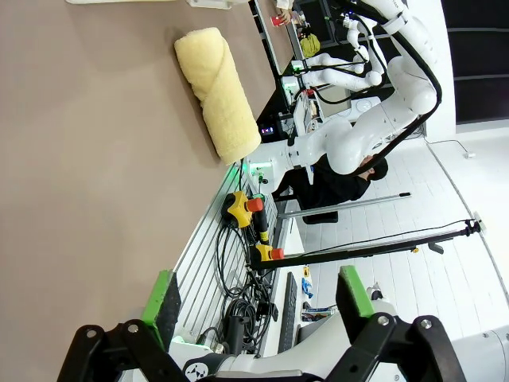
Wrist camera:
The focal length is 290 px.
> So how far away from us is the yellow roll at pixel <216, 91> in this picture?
410 mm.
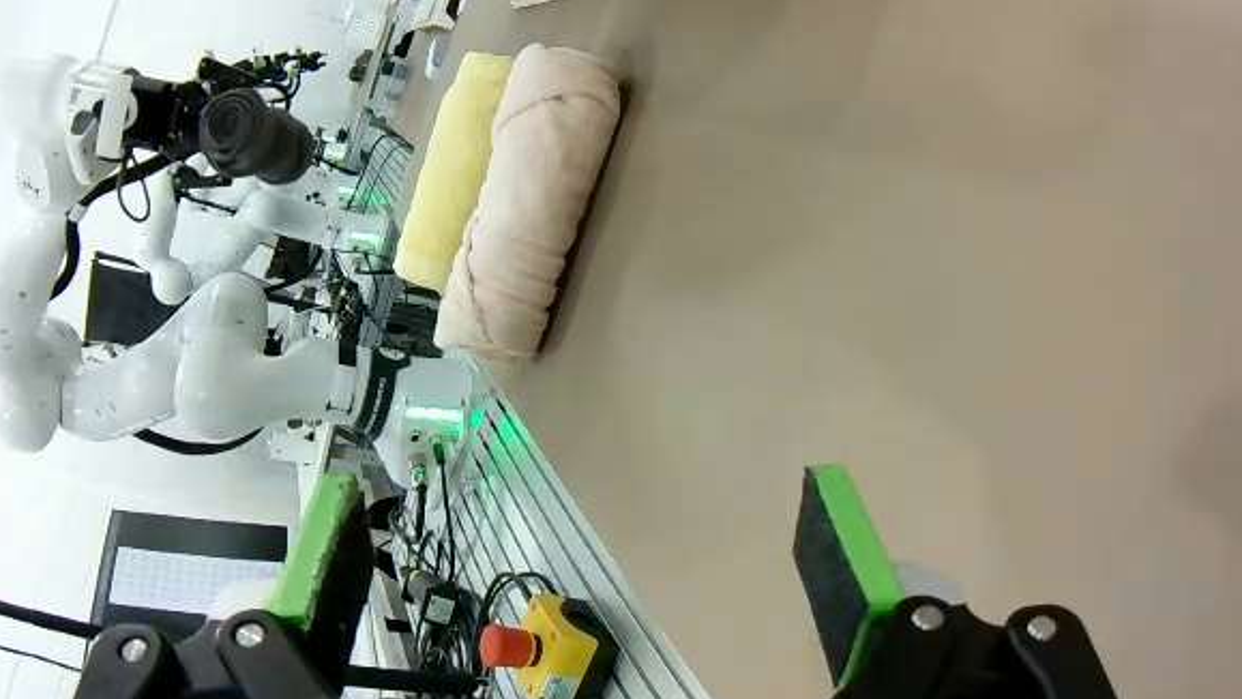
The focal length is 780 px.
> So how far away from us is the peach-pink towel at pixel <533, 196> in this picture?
485 mm.
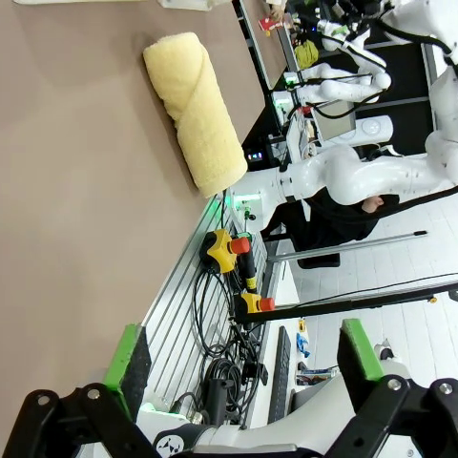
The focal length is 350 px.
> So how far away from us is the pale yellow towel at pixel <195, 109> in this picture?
410 mm.
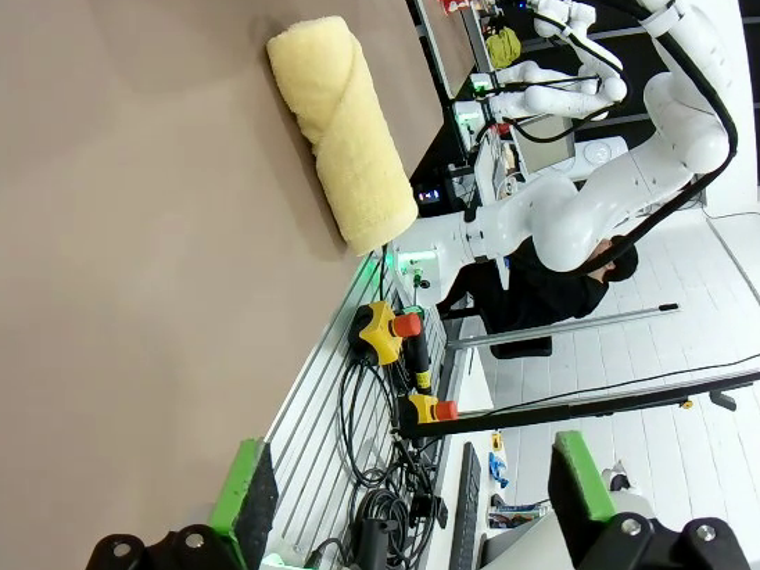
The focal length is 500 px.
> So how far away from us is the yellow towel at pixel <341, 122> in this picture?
408 mm.
